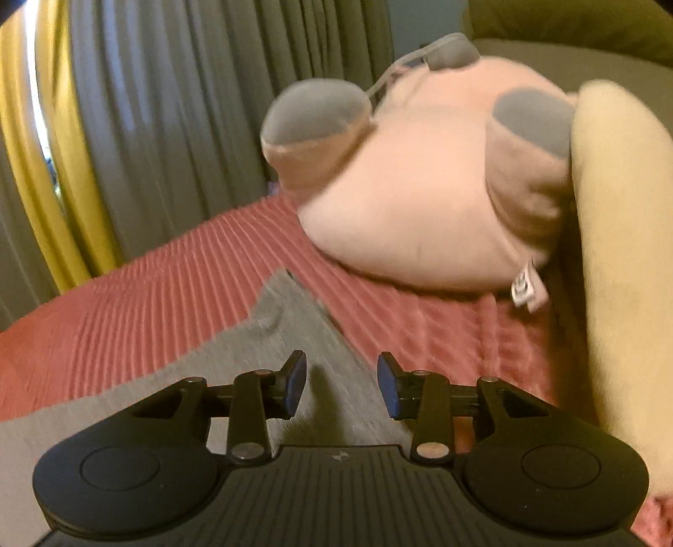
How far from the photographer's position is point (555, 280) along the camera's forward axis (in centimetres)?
22.3

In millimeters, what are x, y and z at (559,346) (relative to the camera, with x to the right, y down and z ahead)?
(157, 42, 185)

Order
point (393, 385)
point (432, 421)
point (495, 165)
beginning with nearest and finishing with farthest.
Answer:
point (432, 421) < point (393, 385) < point (495, 165)

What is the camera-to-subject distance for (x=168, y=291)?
32.2 centimetres

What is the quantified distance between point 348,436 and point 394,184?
19.0 centimetres

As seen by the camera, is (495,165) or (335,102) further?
(335,102)

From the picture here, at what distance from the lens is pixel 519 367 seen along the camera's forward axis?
0.595ft

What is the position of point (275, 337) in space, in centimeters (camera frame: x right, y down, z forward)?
(-4.5, 3.2, 20.0)

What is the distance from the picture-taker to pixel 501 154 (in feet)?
0.547

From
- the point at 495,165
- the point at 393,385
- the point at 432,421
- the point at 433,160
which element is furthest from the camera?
the point at 433,160

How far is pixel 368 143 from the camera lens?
10.48 inches

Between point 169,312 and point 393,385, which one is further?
point 169,312

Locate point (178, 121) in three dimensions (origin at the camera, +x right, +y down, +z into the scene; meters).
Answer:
(-0.608, -0.612, 0.901)

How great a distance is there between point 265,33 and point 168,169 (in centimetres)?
66.6

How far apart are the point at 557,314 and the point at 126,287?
490 millimetres

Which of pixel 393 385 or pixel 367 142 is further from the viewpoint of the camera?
pixel 367 142

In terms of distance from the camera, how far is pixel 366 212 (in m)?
0.255

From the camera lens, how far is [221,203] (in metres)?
1.136

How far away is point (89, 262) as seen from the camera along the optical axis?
2.952 feet

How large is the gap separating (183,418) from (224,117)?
122.7cm

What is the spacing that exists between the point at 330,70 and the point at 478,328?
137.0 centimetres

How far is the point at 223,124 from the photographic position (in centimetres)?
100.5

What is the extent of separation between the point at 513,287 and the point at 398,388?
15.3cm
